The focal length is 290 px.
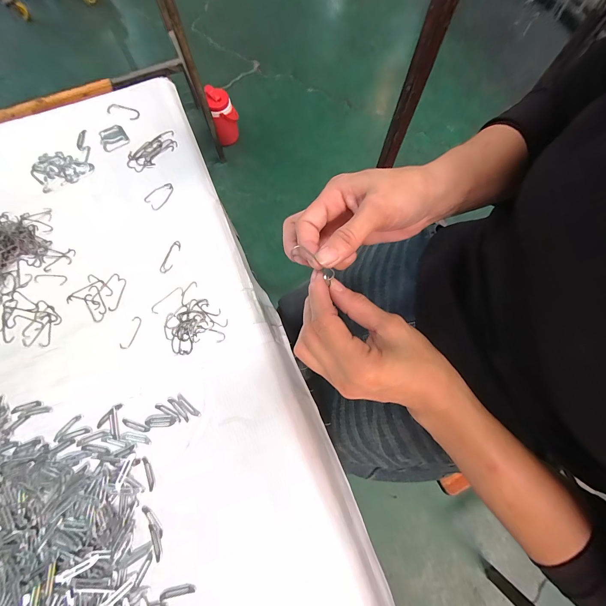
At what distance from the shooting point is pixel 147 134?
0.42m

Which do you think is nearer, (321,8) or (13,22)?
(13,22)

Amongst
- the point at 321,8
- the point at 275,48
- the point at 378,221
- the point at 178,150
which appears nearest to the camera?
the point at 378,221

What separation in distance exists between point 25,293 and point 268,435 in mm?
336

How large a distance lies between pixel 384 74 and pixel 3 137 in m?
2.02

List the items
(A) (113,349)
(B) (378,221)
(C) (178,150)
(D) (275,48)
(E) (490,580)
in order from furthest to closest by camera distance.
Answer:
(D) (275,48) > (E) (490,580) > (C) (178,150) > (A) (113,349) > (B) (378,221)

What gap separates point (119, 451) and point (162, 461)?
0.04m

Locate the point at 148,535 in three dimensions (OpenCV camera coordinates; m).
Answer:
(-0.150, 0.226, 0.280)

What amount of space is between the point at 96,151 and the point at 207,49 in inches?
56.94

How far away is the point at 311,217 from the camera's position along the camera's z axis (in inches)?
8.57

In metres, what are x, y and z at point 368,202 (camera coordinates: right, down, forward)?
(0.046, -0.070, 0.201)

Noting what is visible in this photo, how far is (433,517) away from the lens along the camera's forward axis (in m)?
0.97

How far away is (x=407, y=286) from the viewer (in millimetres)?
359

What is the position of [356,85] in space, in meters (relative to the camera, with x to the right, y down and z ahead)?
(0.318, -1.283, 1.702)

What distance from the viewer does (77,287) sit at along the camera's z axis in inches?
13.78

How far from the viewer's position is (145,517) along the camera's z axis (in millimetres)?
284

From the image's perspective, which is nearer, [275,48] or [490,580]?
[490,580]

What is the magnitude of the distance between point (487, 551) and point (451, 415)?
1.16 meters

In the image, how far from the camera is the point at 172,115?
16.46 inches

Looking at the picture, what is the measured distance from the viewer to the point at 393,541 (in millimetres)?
928

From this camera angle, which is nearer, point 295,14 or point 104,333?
point 104,333

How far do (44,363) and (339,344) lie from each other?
1.136ft

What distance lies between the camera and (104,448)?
0.981 ft
